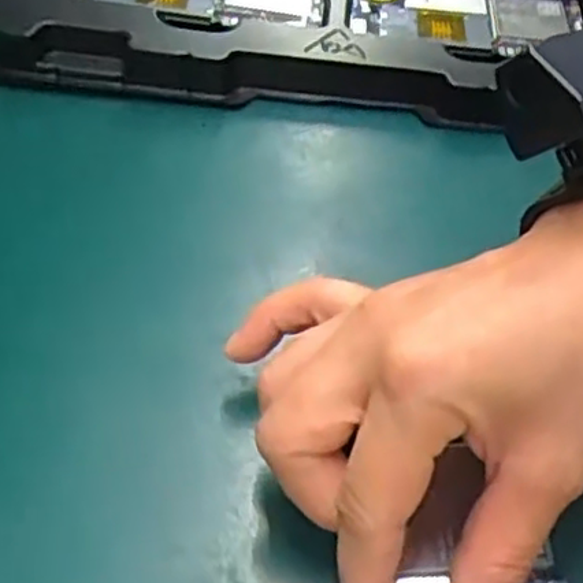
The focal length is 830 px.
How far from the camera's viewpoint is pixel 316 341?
9.62 inches

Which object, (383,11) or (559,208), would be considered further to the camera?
(383,11)

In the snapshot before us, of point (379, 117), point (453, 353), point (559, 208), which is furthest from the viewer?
point (379, 117)

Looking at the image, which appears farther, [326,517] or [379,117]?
[379,117]

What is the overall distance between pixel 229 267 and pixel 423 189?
0.093 m

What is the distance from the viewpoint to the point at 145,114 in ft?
1.270

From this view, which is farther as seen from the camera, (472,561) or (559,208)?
(559,208)

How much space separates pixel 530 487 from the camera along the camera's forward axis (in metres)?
0.216

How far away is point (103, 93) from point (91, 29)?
0.030m

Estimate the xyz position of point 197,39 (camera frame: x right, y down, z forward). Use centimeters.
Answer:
(-4.4, -11.8, 38.5)

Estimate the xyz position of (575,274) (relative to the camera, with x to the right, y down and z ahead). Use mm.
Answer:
(77, -5, 221)

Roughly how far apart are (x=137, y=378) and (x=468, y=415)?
143 millimetres

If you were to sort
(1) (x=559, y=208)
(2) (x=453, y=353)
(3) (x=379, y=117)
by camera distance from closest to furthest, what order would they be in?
(2) (x=453, y=353), (1) (x=559, y=208), (3) (x=379, y=117)

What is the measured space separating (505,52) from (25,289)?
25.4cm

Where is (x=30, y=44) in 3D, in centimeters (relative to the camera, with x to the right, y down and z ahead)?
(-11.8, -11.3, 38.1)

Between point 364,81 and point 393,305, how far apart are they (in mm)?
193

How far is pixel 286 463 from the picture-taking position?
0.228 m

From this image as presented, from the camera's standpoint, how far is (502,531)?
221mm

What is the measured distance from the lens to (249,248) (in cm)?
34.2

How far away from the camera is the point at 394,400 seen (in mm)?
206

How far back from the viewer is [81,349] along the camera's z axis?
32.2 cm

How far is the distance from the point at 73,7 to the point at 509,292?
274mm

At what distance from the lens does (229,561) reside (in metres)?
0.258
